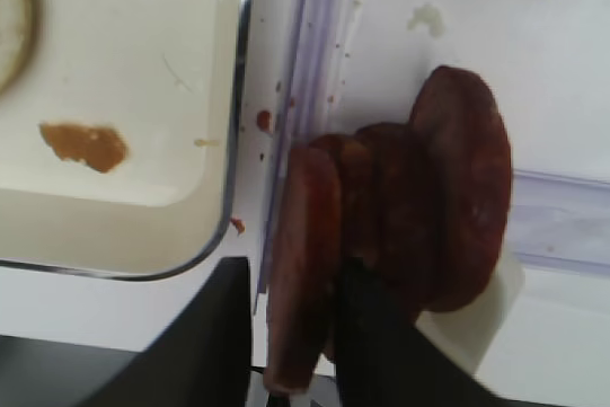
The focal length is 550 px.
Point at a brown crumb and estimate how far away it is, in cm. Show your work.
Pixel: (82, 146)
Opposite edges: (47, 143), (127, 152)
Apparent span = √((127 - 47)² + (152 - 143)²) = 81 px
True span ≈ 2.4 cm
Depth = focal length × true span / apparent span = 550 × 2.4 / 81 = 16.3 cm
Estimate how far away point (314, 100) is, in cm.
16.4
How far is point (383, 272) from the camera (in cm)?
12.2
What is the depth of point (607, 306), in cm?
19.9
